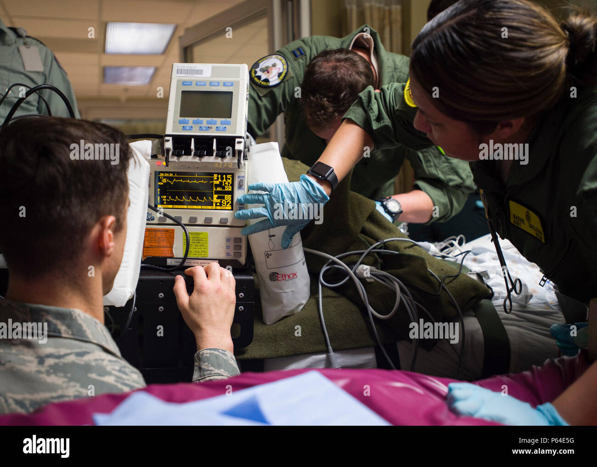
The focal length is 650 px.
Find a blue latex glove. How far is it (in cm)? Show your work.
Pixel: (499, 407)
Edges: (447, 396), (566, 423)
Size in the image = sqrt((566 - 447)^2 + (423 - 396)^2) = 122 px
Physical size ≈ 17.0 cm
Depth = focal length * physical size / size in the image = 650 * 17.0 / 122 = 90.6 cm
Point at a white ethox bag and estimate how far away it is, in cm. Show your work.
Pixel: (270, 250)
Edges: (262, 144), (284, 316)
Size in the image = sqrt((284 - 262)^2 + (316 - 144)^2) = 173 px
Physical size ≈ 36.0 cm
Depth = focal length * physical size / size in the image = 650 * 36.0 / 173 = 135.3 cm
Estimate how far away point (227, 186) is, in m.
1.324
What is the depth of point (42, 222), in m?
0.970
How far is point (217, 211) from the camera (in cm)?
131.6
